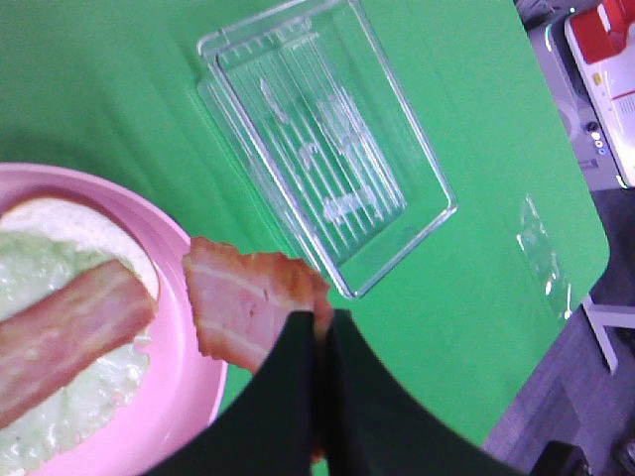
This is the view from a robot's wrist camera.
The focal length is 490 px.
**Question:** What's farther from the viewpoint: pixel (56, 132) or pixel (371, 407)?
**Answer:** Pixel (56, 132).

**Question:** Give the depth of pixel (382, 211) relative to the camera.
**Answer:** About 41.1 cm.

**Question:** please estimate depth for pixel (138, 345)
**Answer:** About 26.4 cm.

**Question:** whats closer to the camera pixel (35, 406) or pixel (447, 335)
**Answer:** Pixel (35, 406).

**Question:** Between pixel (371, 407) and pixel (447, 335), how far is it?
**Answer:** About 39.4 cm.

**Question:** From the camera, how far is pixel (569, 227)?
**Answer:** About 56.6 cm.

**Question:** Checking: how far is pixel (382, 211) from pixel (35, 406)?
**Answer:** About 27.5 cm.

